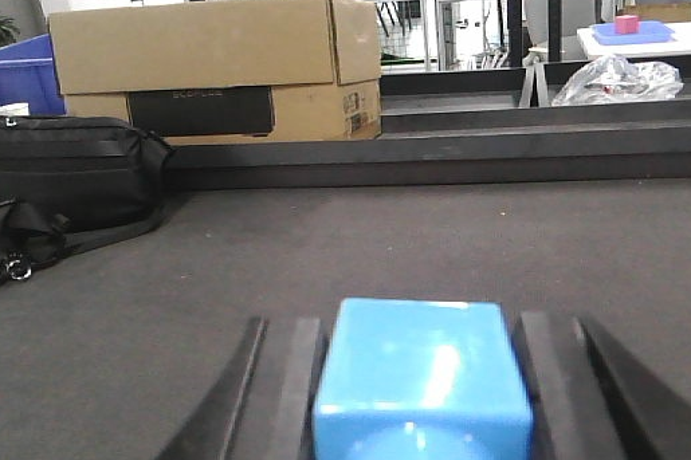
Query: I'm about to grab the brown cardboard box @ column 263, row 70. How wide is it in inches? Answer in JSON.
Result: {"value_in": 8.3}
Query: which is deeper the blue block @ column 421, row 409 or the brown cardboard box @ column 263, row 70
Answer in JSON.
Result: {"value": "brown cardboard box"}
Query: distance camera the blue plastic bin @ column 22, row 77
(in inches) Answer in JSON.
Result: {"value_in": 65.6}
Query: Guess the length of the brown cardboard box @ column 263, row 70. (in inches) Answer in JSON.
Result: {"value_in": 19.8}
